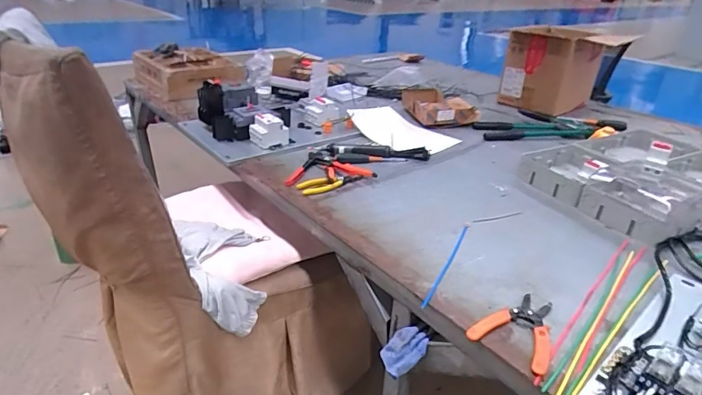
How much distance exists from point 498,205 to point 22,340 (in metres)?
1.441

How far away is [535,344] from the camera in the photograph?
0.601 metres

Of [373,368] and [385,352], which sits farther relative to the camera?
[373,368]

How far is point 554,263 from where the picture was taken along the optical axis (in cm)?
78.7

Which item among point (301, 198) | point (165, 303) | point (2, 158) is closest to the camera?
point (165, 303)

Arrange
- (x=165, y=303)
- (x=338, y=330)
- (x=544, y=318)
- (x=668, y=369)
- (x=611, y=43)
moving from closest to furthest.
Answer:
(x=668, y=369) < (x=544, y=318) < (x=165, y=303) < (x=338, y=330) < (x=611, y=43)

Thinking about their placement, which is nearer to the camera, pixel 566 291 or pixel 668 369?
pixel 668 369

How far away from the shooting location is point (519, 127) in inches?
53.13

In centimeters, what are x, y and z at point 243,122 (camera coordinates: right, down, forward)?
(-26.7, -18.8, 111.1)

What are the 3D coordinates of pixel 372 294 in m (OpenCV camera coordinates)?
(0.038, 0.172, 0.788)

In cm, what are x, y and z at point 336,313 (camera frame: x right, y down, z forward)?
(-3.6, 29.1, 111.2)

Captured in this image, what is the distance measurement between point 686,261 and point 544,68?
0.912 metres

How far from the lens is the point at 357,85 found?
1610 mm

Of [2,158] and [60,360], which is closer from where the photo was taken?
[60,360]

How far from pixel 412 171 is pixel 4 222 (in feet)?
5.446

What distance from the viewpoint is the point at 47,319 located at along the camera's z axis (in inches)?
54.70

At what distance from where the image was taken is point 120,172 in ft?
2.159

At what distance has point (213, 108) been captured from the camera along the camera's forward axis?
1175mm

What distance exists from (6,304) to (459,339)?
1544 millimetres

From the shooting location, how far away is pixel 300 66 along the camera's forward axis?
1.716 meters

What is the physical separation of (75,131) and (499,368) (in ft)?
2.090

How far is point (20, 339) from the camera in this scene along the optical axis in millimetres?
1356

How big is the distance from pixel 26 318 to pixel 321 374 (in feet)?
3.198
